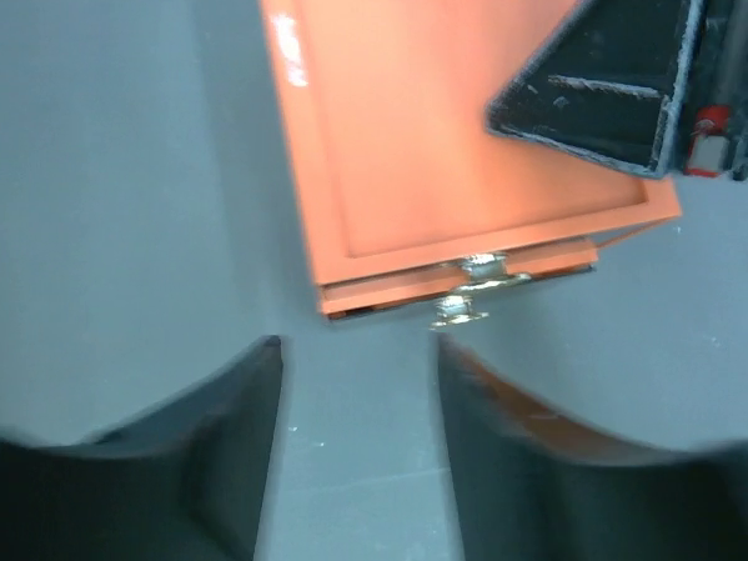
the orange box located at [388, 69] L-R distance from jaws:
13 mm to the right
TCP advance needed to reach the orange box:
138 mm
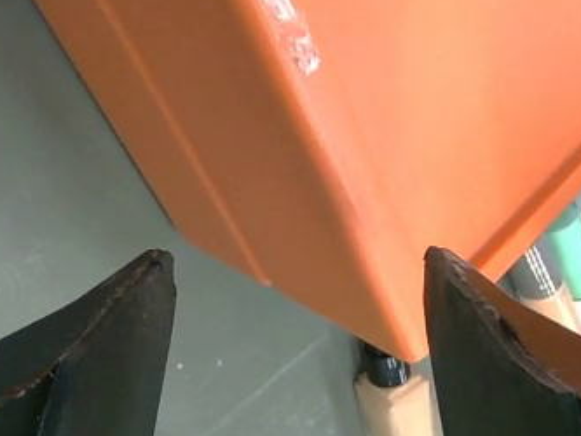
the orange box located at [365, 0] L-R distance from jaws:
16 mm to the right
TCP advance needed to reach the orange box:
55 mm
